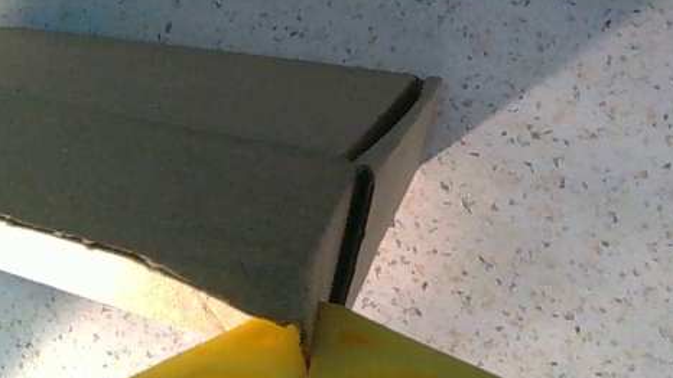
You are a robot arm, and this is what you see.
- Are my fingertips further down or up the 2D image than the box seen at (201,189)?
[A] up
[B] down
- [B] down
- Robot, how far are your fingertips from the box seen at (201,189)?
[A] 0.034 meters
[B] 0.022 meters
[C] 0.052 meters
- [A] 0.034 meters
